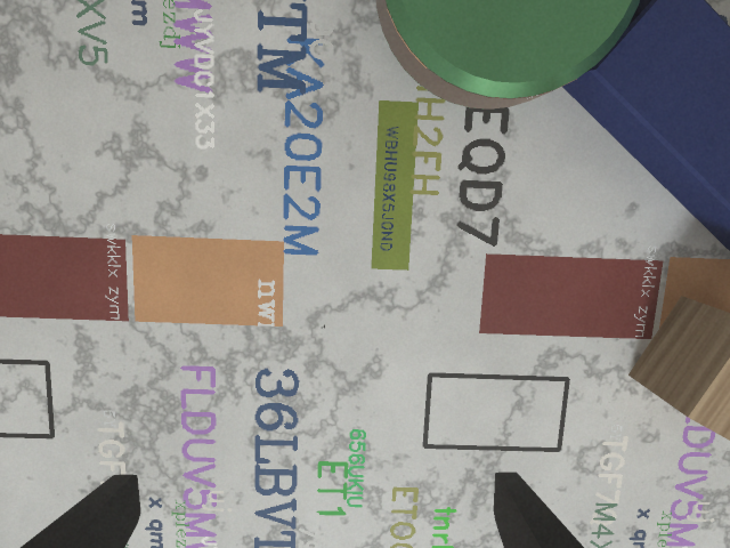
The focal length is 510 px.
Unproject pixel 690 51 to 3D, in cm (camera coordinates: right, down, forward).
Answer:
(10.8, -7.3, 17.0)

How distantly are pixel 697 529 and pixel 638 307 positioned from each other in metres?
0.11

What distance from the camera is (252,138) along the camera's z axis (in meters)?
0.20

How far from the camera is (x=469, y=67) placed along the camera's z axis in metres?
0.16

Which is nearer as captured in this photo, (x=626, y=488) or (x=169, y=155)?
(x=169, y=155)

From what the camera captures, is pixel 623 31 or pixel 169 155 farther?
pixel 169 155

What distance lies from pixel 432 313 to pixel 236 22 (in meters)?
0.13

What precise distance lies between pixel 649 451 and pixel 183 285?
0.696 ft

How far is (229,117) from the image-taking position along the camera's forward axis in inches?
7.71

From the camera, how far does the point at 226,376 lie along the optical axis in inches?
8.45

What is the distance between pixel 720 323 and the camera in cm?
18.8

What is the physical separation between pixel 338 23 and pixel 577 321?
151mm

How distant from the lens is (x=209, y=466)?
22.2 centimetres

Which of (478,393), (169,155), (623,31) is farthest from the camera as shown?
(478,393)

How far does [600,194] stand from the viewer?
20.5 cm

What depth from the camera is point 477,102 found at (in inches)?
7.08

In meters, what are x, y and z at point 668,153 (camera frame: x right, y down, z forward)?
(0.106, -0.042, 0.179)
